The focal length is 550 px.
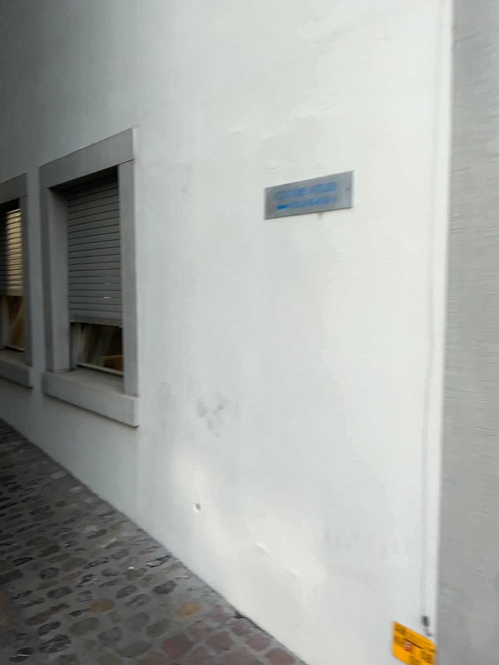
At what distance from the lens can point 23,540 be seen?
266 centimetres

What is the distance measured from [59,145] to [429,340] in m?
2.65

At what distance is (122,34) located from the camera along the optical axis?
268cm

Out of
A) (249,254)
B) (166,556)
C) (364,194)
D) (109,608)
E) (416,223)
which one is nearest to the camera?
(416,223)

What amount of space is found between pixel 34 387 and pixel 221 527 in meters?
2.12

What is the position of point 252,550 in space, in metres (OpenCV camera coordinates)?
(0.01, 0.85, 2.13)

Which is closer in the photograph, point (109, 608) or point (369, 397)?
point (369, 397)

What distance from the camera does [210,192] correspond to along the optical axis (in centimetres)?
221

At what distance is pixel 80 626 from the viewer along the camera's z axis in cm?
208

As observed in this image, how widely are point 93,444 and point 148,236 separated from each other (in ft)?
4.24

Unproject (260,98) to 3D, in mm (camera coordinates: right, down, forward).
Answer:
(33, -820, 1955)

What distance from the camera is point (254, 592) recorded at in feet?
6.99

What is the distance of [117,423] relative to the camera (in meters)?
2.90

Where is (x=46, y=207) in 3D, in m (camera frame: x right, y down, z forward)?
(-1.31, -0.79, 3.56)

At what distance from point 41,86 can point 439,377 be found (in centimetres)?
316

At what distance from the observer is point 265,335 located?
2006 millimetres

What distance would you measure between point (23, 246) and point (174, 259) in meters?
1.83

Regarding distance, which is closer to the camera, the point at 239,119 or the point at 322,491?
the point at 322,491

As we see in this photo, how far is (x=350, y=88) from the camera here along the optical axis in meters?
1.65

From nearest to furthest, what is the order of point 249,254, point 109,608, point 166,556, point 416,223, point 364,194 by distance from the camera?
point 416,223 < point 364,194 < point 249,254 < point 109,608 < point 166,556

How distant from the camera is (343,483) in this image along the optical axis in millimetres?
1757

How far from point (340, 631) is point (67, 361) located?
247cm

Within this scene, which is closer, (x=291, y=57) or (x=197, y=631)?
(x=291, y=57)
